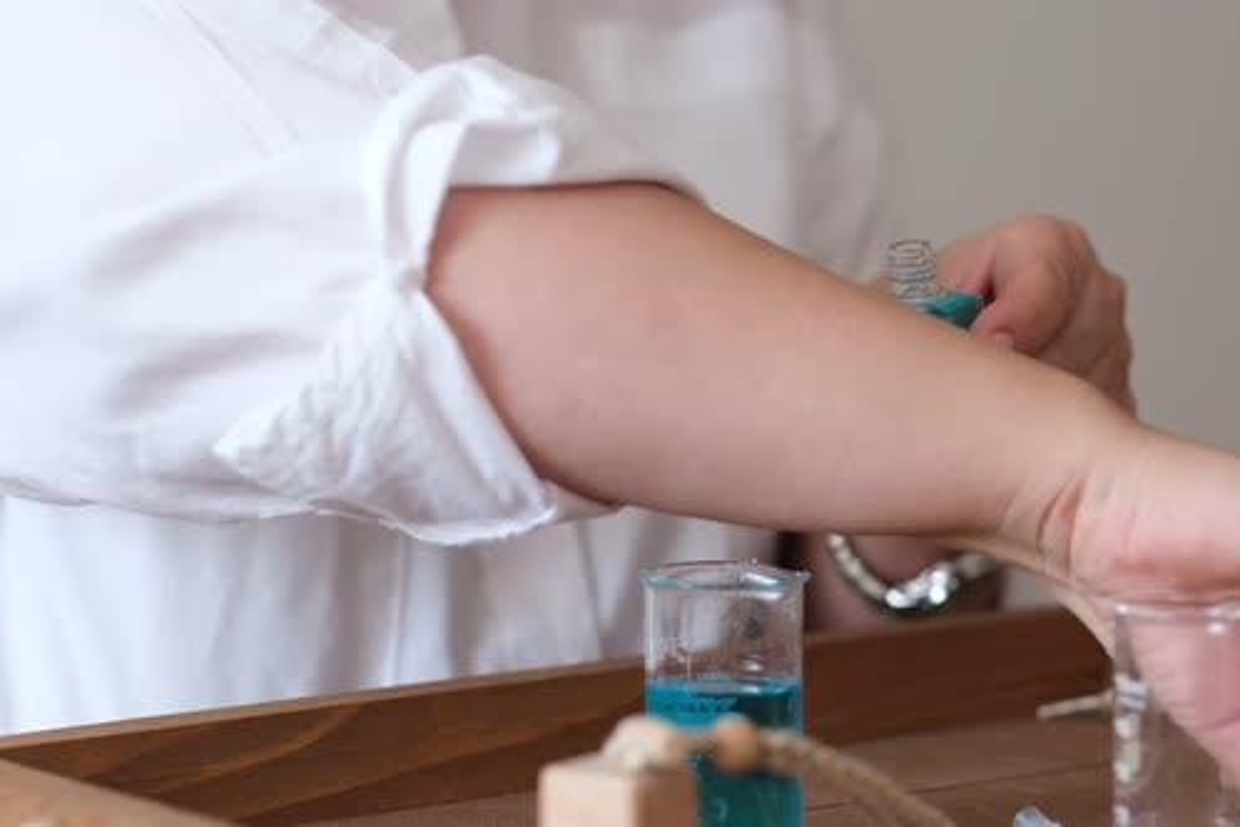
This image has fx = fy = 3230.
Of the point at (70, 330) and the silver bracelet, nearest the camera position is the point at (70, 330).
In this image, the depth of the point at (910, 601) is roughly 119.4 centimetres.
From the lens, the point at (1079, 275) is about 106.1 centimetres away.
